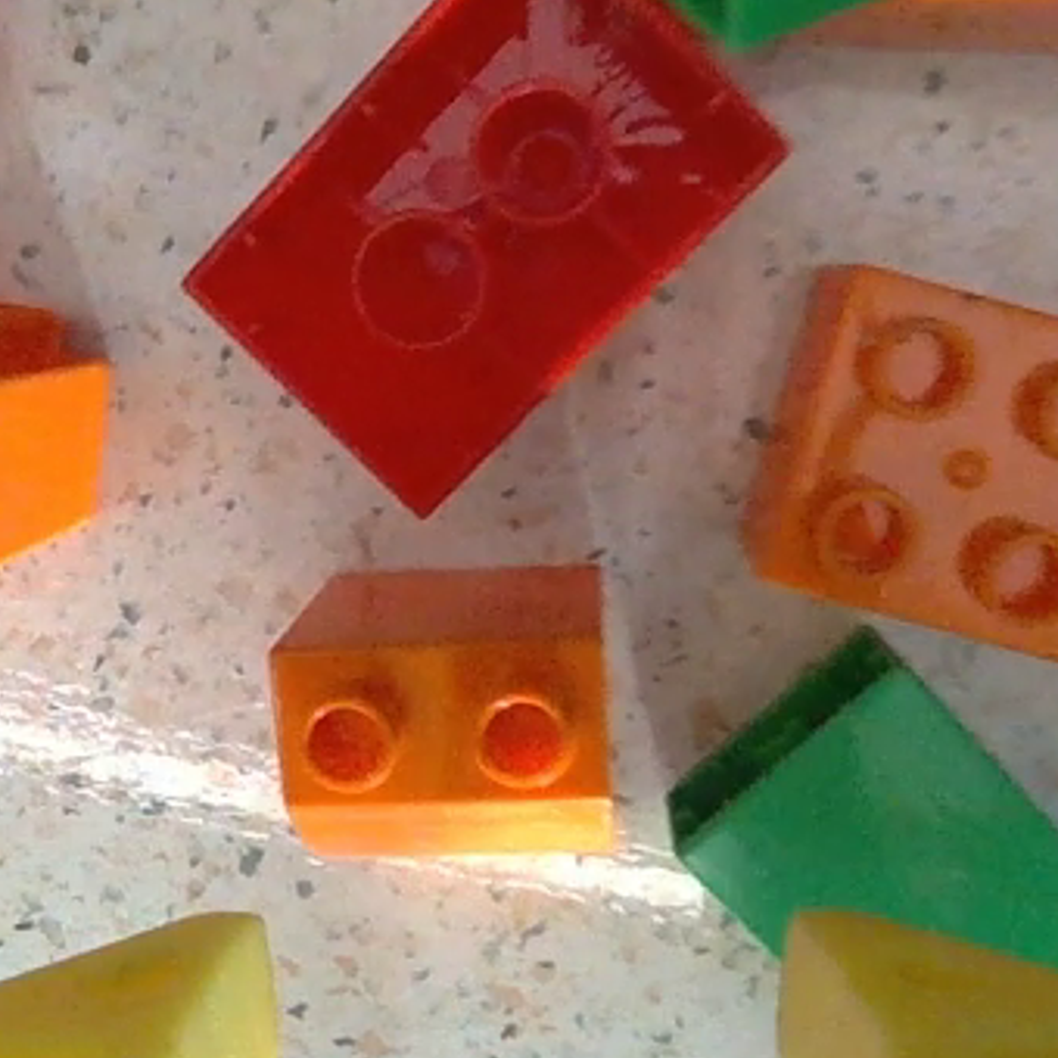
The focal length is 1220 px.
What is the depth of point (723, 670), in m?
0.140
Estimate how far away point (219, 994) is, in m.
0.079
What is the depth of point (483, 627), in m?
0.117
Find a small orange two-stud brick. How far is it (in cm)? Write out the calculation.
Position in the image: (446, 711)
Opposite edges: (276, 720), (609, 710)
Apparent size = sqrt((609 - 276)^2 + (720 - 710)^2) = 333 px
True size: about 3.1 cm
Depth = focal length * true size / apparent size = 1220 * 3.1 / 333 = 11.4 cm
